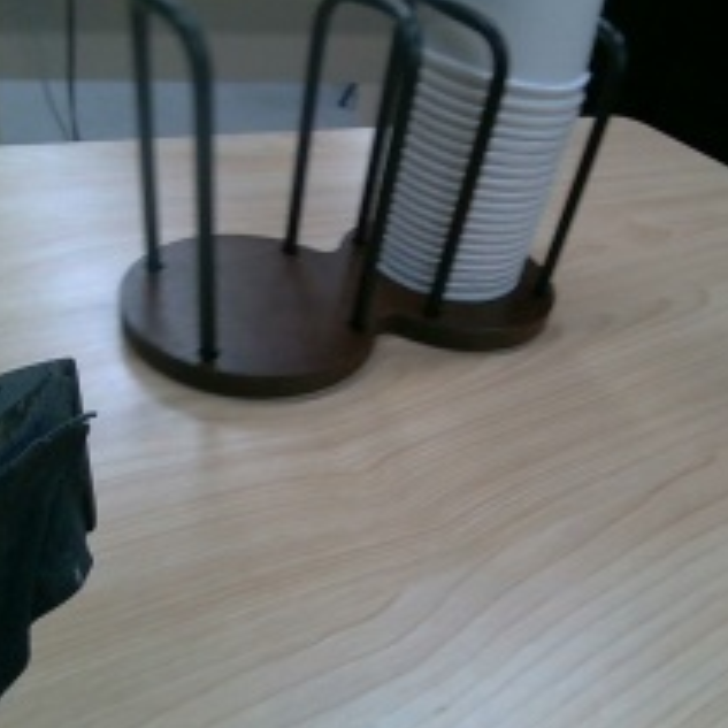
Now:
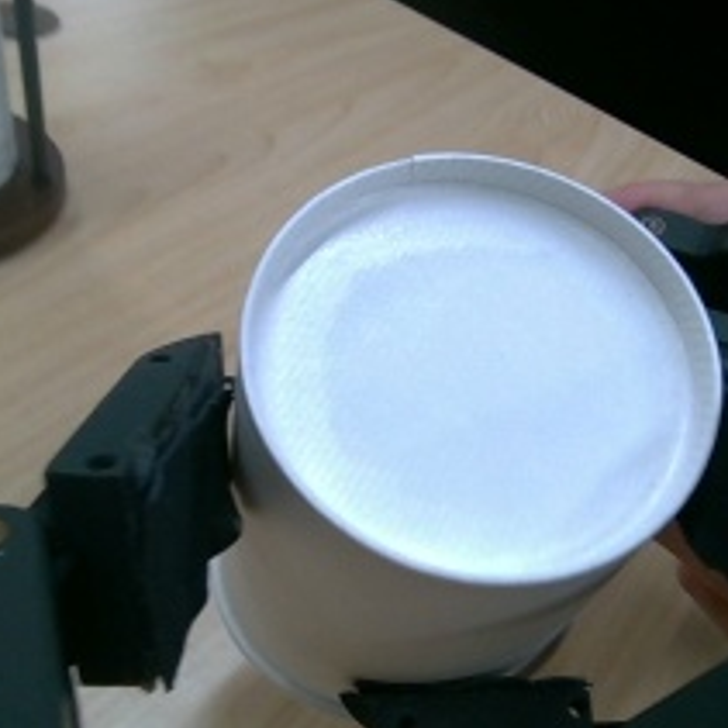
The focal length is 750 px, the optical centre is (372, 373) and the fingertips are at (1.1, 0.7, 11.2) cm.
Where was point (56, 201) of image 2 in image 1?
[550, 312]
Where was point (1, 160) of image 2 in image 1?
[518, 273]
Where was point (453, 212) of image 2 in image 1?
out of view
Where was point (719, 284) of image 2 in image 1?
out of view
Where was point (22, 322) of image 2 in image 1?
[534, 400]
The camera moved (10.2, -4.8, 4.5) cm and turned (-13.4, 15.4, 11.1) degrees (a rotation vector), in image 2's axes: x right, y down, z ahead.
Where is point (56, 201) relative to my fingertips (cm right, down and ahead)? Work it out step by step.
Match in image 1: (550, 312)
Lens distortion: small
Corrected for the turn = (550, 312) rotated by (13.4, -15.4, -11.1) degrees = (316, 118)
Shift in x = 316 − 56 = 260 px
Pixels from centre = 316 − 372 = -56 px
Depth = (focal length × move right − pixels from centre × move ahead) ÷ shift = (750 × 10.2 − (-56) × 4.5) ÷ 260 = (7650 − (-252)) ÷ 260 = 7902 ÷ 260 = 30.4 cm
Right of the camera = (x − centre x) × depth ÷ focal length = (56 − 372) × 30.4 ÷ 750 = -12.8 cm
Down from the camera = (y − centre y) × depth ÷ focal length = (201 − 373) × 30.4 ÷ 750 = -7.0 cm
From the fingertips = (right, down, depth) − fingertips = (-12.8, -7.0, 30.4) − (1.1, 0.7, 11.2) = (-13.9, -7.7, 19.2) cm
Would the fingertips close on that exact spot? no
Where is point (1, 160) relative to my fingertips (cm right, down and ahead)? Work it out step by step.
Match in image 1: (518, 273)
Lens distortion: small
Corrected for the turn = (518, 273) rotated by (13.4, -15.4, -11.1) degrees = (277, 80)
Shift in x = 277 − 1 = 276 px
Pixels from centre = 277 − 372 = -95 px
Depth = (focal length × move right − pixels from centre × move ahead) ÷ shift = (750 × 10.2 − (-95) × 4.5) ÷ 276 = (7650 − (-427.5)) ÷ 276 = 8077.5 ÷ 276 = 29.3 cm
Right of the camera = (x − centre x) × depth ÷ focal length = (1 − 372) × 29.3 ÷ 750 = -14.5 cm
Down from the camera = (y − centre y) × depth ÷ focal length = (160 − 373) × 29.3 ÷ 750 = -8.3 cm
From the fingertips = (right, down, depth) − fingertips = (-14.5, -8.3, 29.3) − (1.1, 0.7, 11.2) = (-15.6, -9.0, 18.1) cm
Would the fingertips close on that exact spot? no
